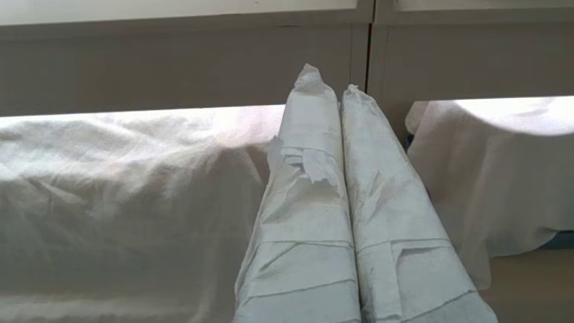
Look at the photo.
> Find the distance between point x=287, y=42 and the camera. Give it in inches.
17.1 inches
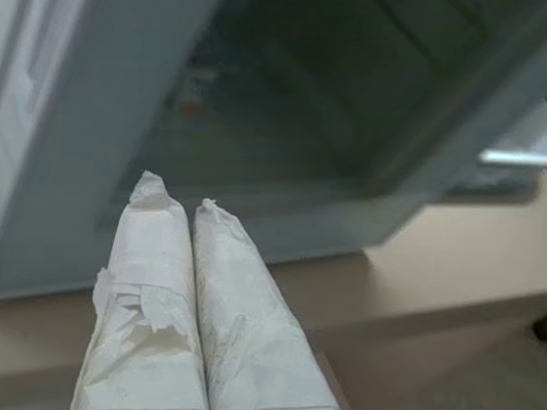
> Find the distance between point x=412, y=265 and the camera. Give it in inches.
26.6 inches
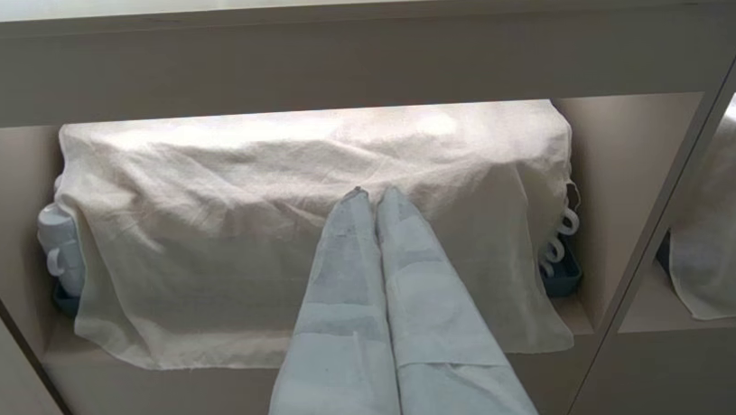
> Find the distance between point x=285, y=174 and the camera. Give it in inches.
32.7 inches
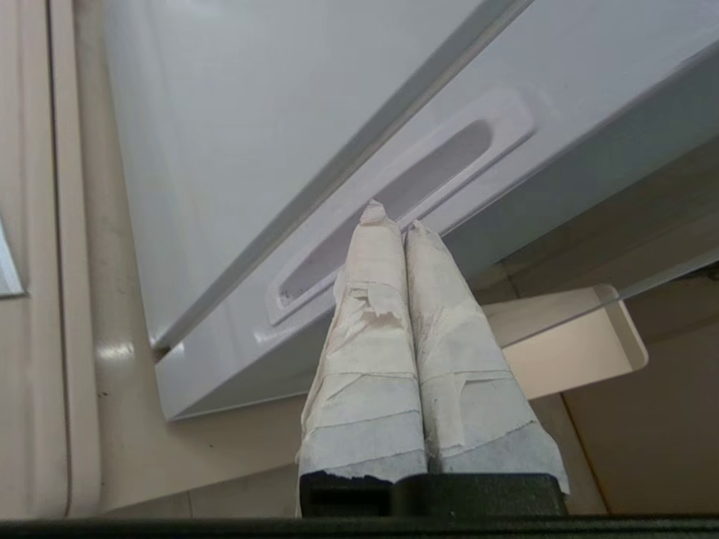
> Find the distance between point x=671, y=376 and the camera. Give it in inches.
83.4 inches
